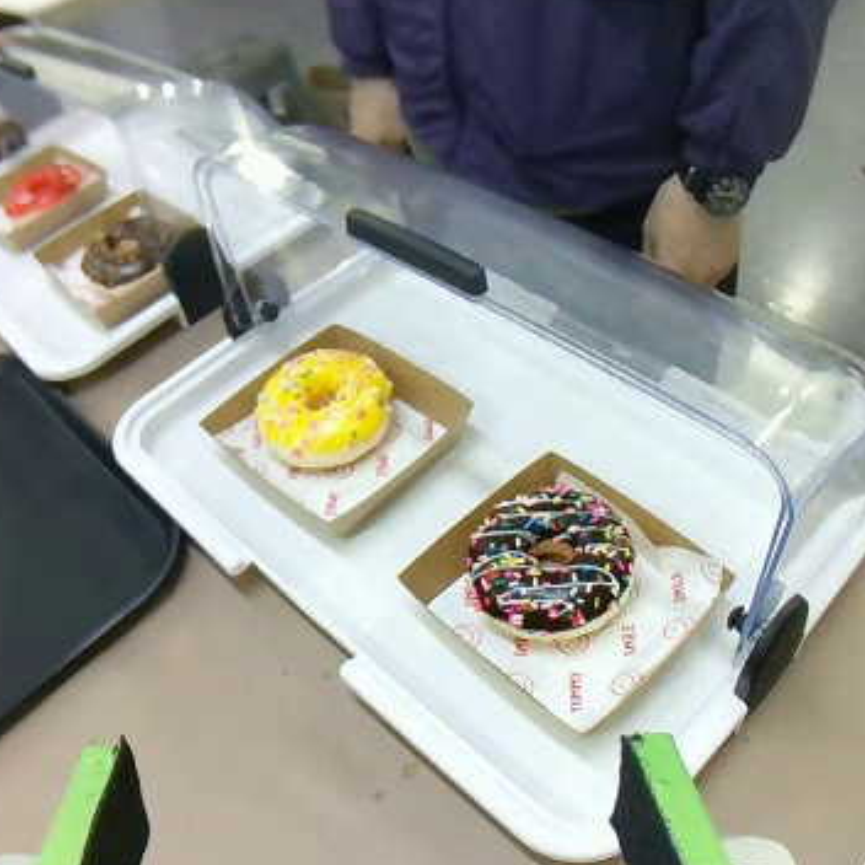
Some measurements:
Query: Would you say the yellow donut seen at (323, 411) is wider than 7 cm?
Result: yes
